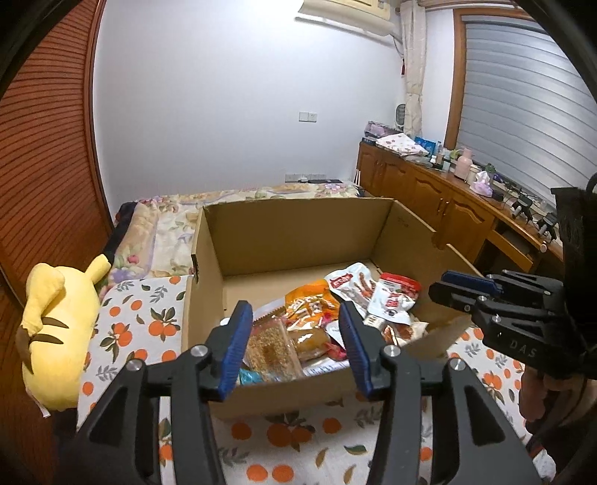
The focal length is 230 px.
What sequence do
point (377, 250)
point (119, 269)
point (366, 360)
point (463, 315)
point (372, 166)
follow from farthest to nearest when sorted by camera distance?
point (372, 166) → point (119, 269) → point (377, 250) → point (463, 315) → point (366, 360)

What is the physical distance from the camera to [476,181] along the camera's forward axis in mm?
1116

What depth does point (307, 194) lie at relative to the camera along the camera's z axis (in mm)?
1341

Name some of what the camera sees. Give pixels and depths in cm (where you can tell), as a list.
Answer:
- sesame bar packet (271,349): 21.7 cm
- orange packet (310,302): 29.9 cm
- yellow plush toy (56,328)
- open cardboard box (299,231): 34.7 cm
- blue packet (248,377): 18.4 cm
- bedspread (142,321): 26.1 cm

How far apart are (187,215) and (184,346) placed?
42.42 inches

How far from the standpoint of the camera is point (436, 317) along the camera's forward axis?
0.880 feet

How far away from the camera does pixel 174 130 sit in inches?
60.09

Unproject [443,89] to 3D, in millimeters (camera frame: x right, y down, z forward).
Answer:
(1282, -1394, 1340)

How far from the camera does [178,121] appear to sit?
1.499m

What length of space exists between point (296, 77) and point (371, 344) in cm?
212.9

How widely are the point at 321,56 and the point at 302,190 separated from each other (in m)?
1.356

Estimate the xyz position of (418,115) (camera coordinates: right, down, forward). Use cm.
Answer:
(111.5, -121.8, 163.4)

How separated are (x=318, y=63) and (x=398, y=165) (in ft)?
3.805

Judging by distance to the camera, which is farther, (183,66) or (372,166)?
(372,166)

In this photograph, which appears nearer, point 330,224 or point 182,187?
point 330,224

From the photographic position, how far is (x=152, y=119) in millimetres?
1395

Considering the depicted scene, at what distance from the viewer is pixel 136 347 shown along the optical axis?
22.5 cm

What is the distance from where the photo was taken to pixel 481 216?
1.028 metres
